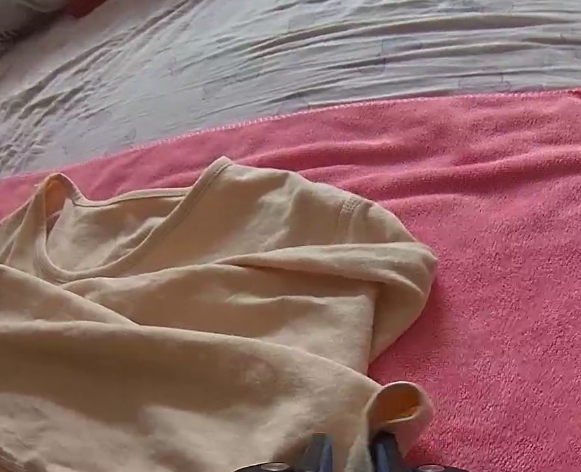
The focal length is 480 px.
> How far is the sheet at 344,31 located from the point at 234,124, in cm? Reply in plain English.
Going straight from the sheet at 344,31 to the point at 234,124 covers 13.0 cm.
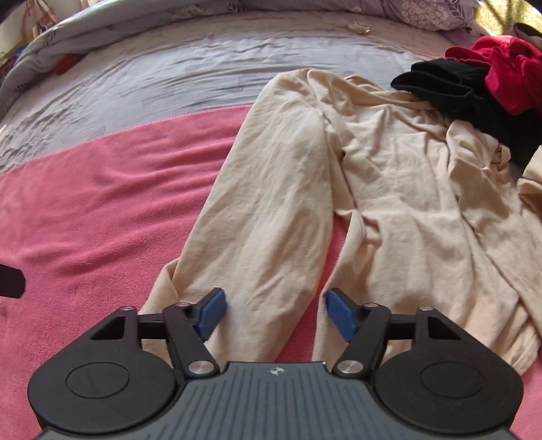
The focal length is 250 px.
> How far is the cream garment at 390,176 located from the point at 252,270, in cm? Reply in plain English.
Going straight from the cream garment at 390,176 to the point at 252,270 covers 13.9 cm.
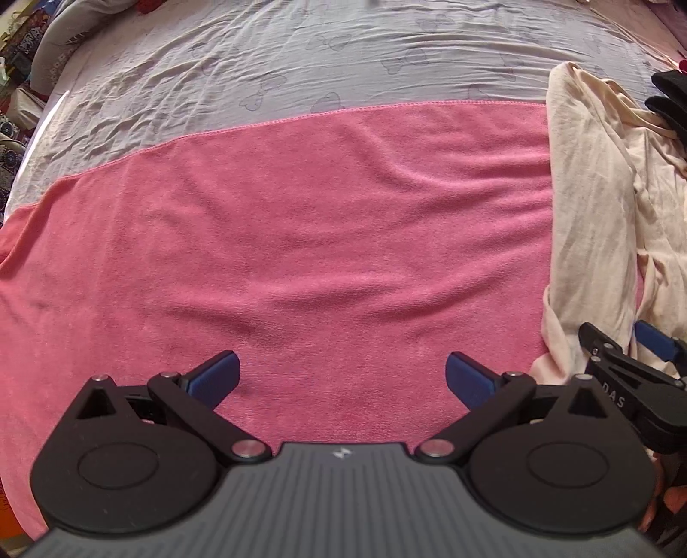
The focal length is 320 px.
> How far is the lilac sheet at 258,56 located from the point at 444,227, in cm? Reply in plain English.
Going straight from the lilac sheet at 258,56 to the point at 444,227 covers 30.1 cm.
